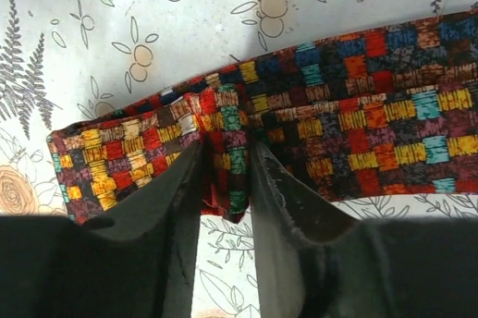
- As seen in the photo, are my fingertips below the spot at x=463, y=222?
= no
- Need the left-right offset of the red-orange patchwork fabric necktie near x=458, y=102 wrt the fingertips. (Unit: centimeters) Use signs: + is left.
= -6.6
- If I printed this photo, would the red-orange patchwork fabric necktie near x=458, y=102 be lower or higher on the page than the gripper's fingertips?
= higher
